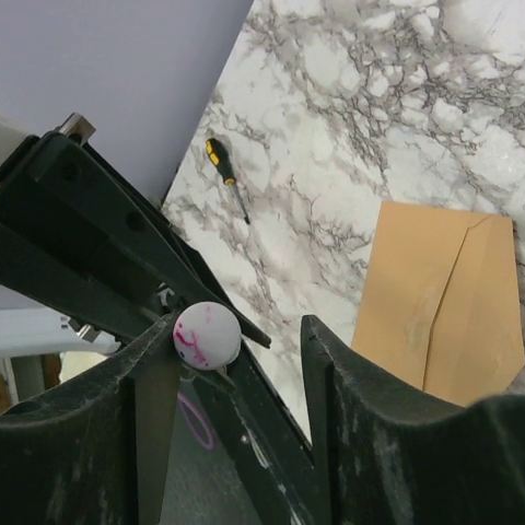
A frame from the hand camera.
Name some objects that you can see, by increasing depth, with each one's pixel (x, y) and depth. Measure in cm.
brown envelope: [439, 310], 39.5 cm
yellow and black screwdriver: [217, 152], 64.2 cm

